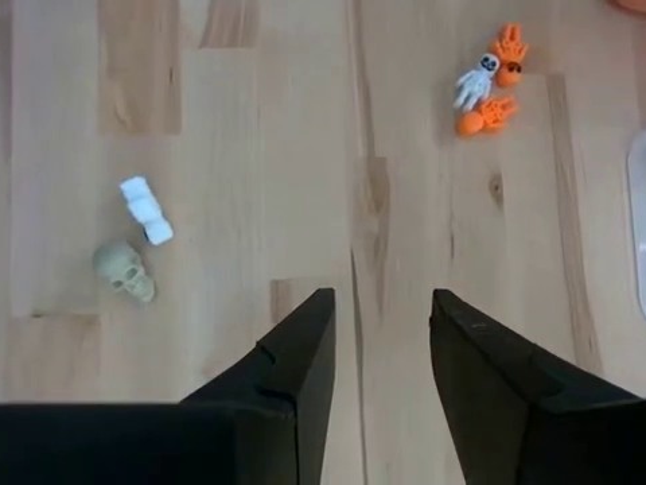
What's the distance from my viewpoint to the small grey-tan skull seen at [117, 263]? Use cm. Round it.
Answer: The camera is separated from the small grey-tan skull seen at [117, 263] by 21 centimeters.
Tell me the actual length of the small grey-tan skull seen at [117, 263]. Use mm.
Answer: The span of the small grey-tan skull seen at [117, 263] along its longest direction is 34 millimeters.
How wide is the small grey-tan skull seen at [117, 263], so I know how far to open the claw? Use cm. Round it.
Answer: Side to side, the width of the small grey-tan skull seen at [117, 263] is about 2 centimeters.
